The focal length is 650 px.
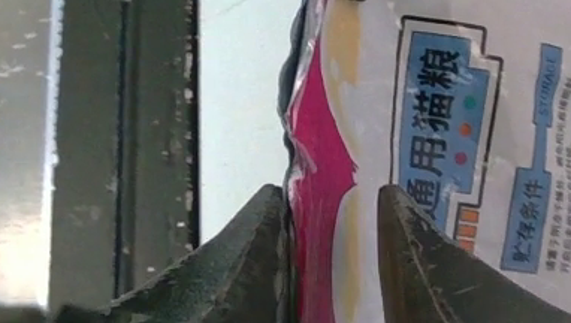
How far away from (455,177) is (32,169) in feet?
1.38

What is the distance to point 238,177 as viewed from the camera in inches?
18.13

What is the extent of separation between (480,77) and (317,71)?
0.208 ft

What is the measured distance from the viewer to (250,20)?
47.5 centimetres

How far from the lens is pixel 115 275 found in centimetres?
48.2

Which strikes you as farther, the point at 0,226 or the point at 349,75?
the point at 0,226

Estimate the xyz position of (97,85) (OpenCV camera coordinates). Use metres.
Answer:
(-0.146, -0.060, 0.513)

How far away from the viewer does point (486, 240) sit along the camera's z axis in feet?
0.62

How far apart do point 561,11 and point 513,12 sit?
0.02 meters

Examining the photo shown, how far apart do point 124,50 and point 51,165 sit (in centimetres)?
10.7

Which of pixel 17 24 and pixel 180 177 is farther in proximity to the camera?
pixel 17 24

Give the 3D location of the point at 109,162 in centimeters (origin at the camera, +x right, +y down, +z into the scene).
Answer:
(-13.1, 0.0, 49.7)

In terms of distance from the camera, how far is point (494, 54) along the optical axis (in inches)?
7.35

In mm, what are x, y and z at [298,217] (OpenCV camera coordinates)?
(3, 12, 142)

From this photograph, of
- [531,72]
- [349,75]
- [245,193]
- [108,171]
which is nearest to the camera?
[349,75]

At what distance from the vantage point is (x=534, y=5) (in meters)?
0.19

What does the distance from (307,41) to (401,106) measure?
4.8 centimetres

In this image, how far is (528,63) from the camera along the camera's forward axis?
18.9cm

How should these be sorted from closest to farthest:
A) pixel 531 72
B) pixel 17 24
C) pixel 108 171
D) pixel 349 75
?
1. pixel 349 75
2. pixel 531 72
3. pixel 108 171
4. pixel 17 24

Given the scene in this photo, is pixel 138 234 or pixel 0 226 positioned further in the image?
pixel 0 226

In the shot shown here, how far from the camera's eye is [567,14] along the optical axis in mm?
194

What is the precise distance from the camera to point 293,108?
14.3 centimetres
